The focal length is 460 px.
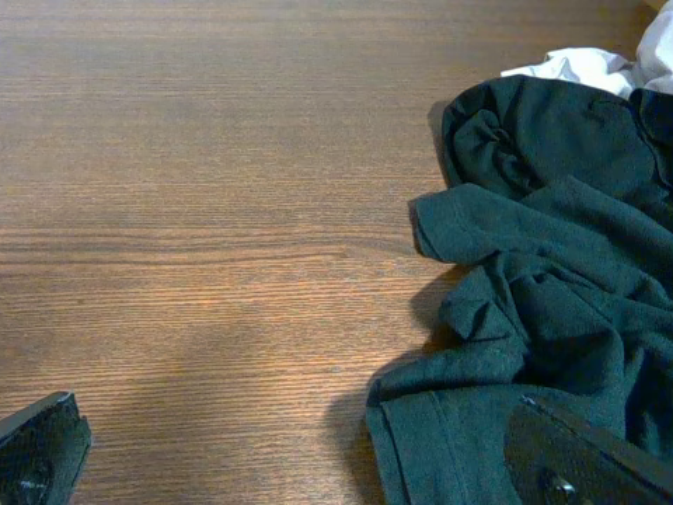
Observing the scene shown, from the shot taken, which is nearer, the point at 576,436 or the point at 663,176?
the point at 576,436

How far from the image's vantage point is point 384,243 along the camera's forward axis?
0.967 feet

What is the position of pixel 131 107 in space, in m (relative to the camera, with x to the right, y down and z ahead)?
(-0.162, -0.115, 0.344)

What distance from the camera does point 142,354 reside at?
22.2 cm

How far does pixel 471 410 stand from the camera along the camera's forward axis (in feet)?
0.663

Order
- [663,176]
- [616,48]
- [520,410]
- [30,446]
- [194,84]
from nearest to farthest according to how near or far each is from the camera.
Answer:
1. [30,446]
2. [520,410]
3. [663,176]
4. [194,84]
5. [616,48]

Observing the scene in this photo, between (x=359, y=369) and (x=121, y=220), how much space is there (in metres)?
0.170

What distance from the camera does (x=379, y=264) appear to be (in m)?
0.283

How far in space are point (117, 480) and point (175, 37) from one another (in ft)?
1.277

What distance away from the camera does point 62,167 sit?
0.294 meters

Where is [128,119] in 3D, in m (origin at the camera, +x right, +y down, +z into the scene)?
(-0.160, -0.102, 0.334)

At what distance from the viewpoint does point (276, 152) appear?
1.098 feet

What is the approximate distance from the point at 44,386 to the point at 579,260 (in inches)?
11.27

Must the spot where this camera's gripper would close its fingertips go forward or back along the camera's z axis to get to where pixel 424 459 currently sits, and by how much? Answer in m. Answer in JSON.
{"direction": "forward", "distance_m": 0.095}

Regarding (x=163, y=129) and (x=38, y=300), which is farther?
(x=163, y=129)

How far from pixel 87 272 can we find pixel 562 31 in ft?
1.831

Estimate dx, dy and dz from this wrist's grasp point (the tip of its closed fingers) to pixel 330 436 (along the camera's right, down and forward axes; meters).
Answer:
(0.006, 0.052, 0.119)

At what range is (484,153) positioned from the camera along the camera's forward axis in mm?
340

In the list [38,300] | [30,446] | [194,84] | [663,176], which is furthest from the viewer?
[194,84]

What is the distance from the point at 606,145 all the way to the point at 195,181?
0.283 metres

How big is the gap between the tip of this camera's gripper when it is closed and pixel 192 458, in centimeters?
13.0

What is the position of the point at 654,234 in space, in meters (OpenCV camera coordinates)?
(0.171, -0.009, 0.261)

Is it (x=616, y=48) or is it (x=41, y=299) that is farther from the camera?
(x=616, y=48)

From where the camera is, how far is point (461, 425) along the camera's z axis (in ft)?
0.652

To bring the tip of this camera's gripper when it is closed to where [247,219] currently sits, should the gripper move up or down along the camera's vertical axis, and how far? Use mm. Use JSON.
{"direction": "up", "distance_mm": 56}

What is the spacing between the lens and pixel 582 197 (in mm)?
288

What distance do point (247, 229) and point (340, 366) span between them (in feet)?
0.345
